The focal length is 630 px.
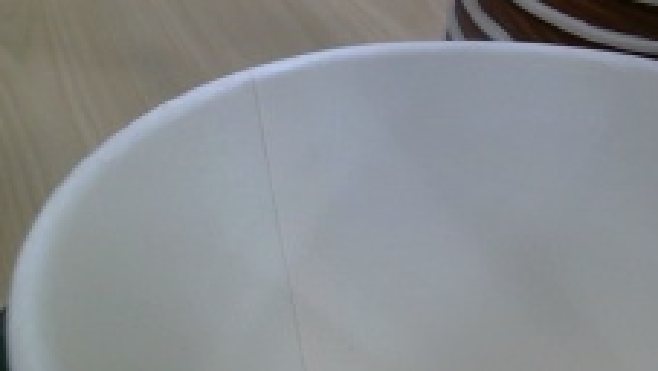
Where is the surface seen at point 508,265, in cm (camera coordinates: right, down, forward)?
(3.4, 1.5, 11.4)

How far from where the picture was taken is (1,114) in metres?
0.266

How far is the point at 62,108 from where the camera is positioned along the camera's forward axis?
0.270 metres

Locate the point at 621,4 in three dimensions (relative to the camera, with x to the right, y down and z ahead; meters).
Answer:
(0.070, -0.043, 0.143)

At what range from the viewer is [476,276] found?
11.6 centimetres

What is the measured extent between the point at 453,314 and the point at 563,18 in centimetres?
8.1

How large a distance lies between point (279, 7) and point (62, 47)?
0.330 ft

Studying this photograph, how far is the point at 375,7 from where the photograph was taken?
325mm

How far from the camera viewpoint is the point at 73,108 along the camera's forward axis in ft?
0.887

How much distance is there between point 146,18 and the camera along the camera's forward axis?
30.9 centimetres

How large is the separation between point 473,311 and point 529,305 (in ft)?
0.034

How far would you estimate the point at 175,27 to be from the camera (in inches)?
12.05

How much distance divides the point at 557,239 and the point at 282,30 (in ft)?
0.740

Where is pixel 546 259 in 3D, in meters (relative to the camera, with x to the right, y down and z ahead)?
(0.040, 0.014, 0.112)

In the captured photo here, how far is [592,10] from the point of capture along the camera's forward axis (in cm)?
14.6

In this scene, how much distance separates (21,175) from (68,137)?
0.023 m

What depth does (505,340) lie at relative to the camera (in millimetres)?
120
